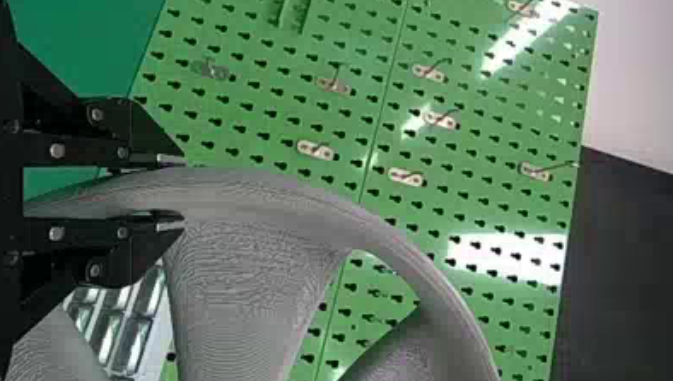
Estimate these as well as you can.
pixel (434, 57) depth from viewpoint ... 0.828 metres
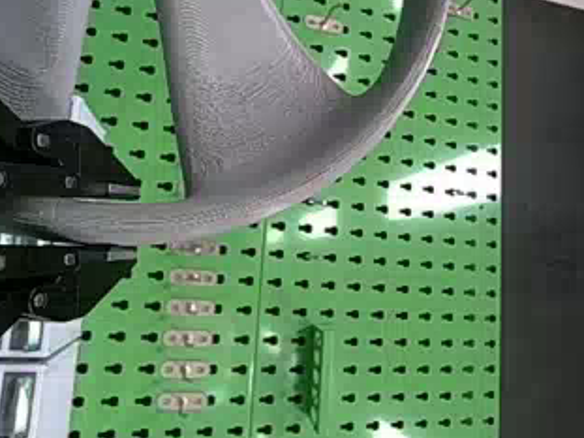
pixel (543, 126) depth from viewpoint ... 0.933 metres
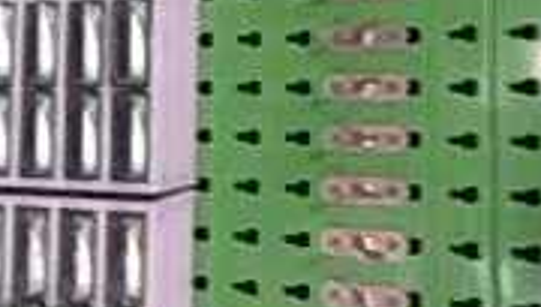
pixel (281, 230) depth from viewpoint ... 0.648 metres
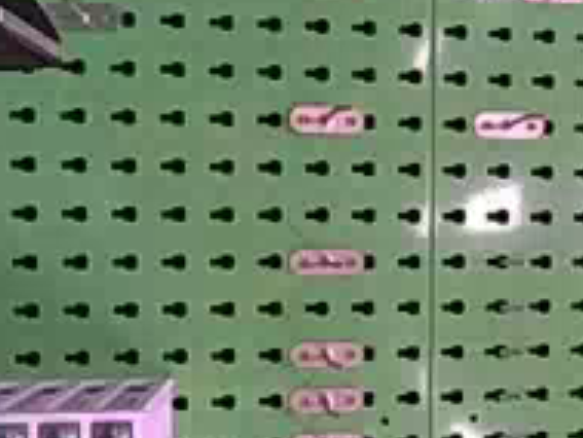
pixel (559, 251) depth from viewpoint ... 0.697 metres
